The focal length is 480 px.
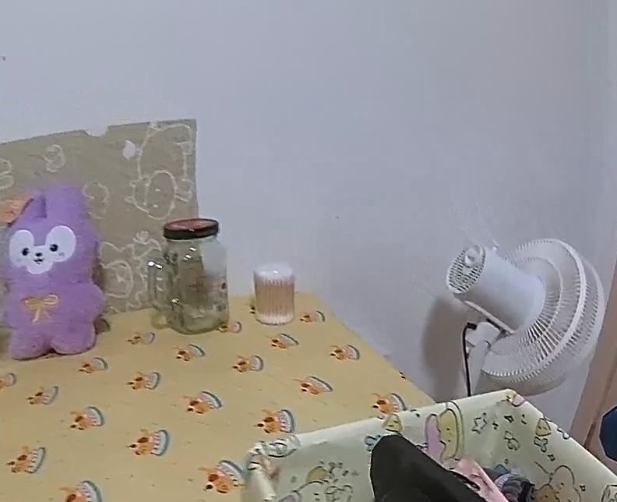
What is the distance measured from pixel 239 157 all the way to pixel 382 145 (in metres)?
0.248

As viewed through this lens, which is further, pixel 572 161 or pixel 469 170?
pixel 572 161

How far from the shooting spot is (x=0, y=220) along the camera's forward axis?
56.4 centimetres

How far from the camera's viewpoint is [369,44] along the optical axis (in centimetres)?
76.0

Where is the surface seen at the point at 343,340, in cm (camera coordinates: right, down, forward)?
(4.6, 11.4, 61.3)

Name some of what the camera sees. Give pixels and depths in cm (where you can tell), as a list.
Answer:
- purple plush bunny (50, 273): 54.2 cm
- cotton-swab tub (276, 295): 65.6 cm
- yellow cartoon-print fabric bin (600, 475): 22.6 cm
- glass jar (194, 277)

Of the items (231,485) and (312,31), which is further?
(312,31)

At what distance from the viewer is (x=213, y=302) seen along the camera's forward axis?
0.628 m

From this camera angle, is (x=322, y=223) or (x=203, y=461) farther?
(x=322, y=223)

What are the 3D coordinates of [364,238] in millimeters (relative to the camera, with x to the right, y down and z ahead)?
(98, -24, 843)

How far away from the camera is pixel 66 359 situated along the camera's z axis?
21.29 inches

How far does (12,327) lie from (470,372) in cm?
73.8

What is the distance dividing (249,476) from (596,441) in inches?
52.66

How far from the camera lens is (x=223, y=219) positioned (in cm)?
73.3

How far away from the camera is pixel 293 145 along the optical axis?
75.2 cm

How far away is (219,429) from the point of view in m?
0.414

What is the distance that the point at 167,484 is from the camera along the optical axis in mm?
337

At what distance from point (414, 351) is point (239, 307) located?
41.5 cm
